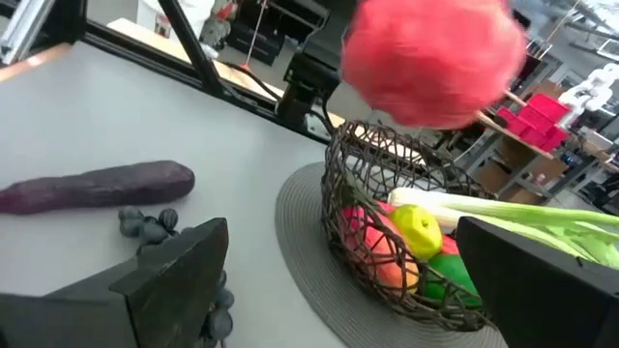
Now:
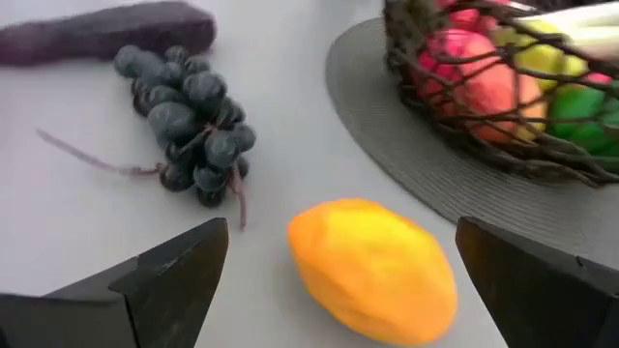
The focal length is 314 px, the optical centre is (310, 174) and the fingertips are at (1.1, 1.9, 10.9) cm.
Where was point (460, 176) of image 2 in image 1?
[369, 318]
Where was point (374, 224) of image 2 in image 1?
out of view
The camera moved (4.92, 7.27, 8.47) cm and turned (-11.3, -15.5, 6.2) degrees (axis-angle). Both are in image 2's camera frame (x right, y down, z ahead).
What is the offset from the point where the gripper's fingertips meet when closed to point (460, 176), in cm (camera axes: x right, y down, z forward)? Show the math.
Same point in image 1: (369, 318)
Lens distortion: small
Without the rotation = (369, 318) rotated by (11.3, 15.5, -6.2) degrees = (470, 246)
Shift in y = 246 - 176 = 70 px
Pixels from centre = 246 - 174 = 72 px
Depth = (focal length · move down - pixels from centre · move ahead) / shift = (314 · 7.27 - 72 · 8.47) / 70 = (2282.78 - 609.84) / 70 = 1672.94 / 70 = 23.9 cm
Right of the camera = (x - centre x) · depth / focal length = (460 - 310) · 23.9 / 314 = 11.4 cm
Down from the camera = (y - centre y) · depth / focal length = (176 - 174) · 23.9 / 314 = 0.2 cm
Offset = (right, down, depth) - fingertips = (11.4, 0.2, 23.9) - (1.1, 1.9, 10.9) = (10.3, -1.7, 13.0) cm
Would closing now pinch that exact spot? no
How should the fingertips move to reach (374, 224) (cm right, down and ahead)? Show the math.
Same point in image 1: out of view, so can't triangulate
Estimated depth ≈ 12.8 cm
Right of the camera = (x - centre x) · depth / focal length = (374 - 310) · 12.8 / 314 = 2.6 cm
Down from the camera = (y - centre y) · depth / focal length = (224 - 174) · 12.8 / 314 = 2.0 cm
Offset = (right, down, depth) - fingertips = (2.6, 2.0, 12.8) - (1.1, 1.9, 10.9) = (1.5, 0.1, 1.9) cm
Would closing now pinch that exact spot? no
